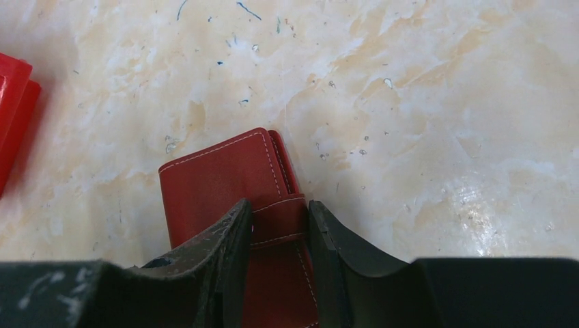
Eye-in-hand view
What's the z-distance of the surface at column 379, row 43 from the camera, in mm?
162 mm
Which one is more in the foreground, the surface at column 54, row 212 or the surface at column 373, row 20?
the surface at column 373, row 20
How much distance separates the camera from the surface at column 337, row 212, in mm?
154 mm
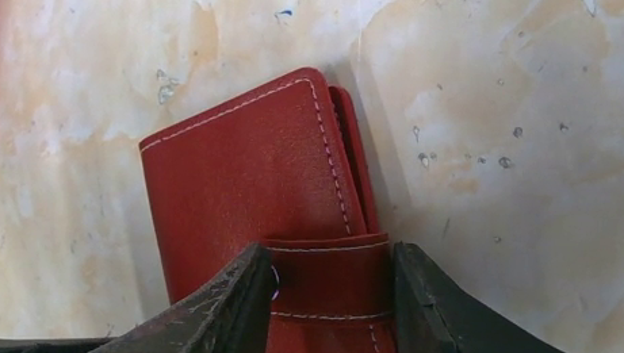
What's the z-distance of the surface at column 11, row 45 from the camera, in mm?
270 mm
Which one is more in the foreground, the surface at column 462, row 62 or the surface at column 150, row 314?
the surface at column 462, row 62
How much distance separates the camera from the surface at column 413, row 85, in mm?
148 mm
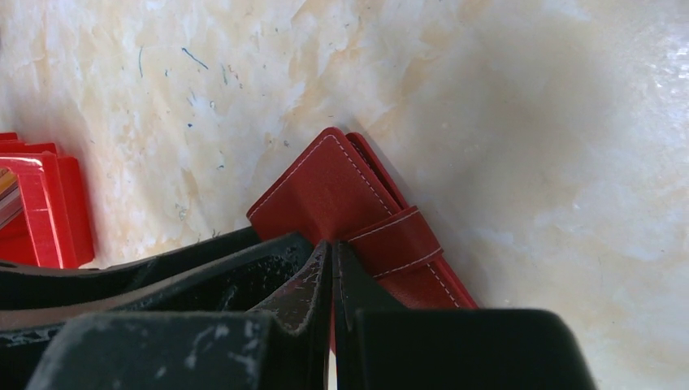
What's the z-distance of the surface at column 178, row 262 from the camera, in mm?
165 mm
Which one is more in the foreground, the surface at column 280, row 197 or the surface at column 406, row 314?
the surface at column 406, row 314
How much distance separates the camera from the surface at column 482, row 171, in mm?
130 mm
